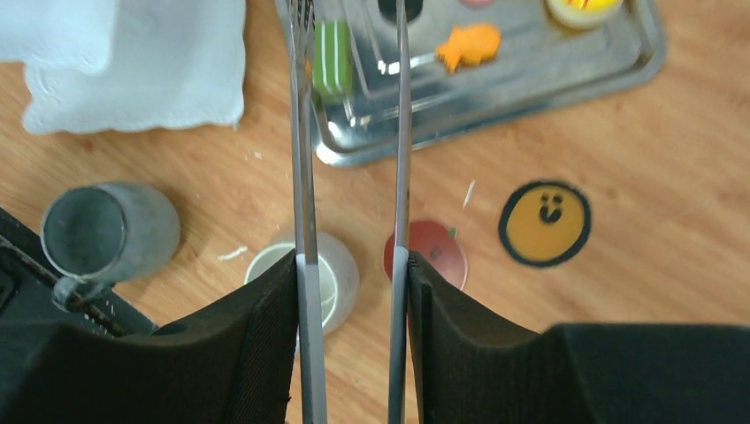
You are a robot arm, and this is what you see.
Which of the gripper's sides, left or right, faces away from the red disc located at <433, 240> from the wrist camera's view?
a. right
b. left
b
A card covers exactly one half of the image, right or left. Which half must it be if the part of the tray located at <558, 66> is hidden?
a. right
b. left
a
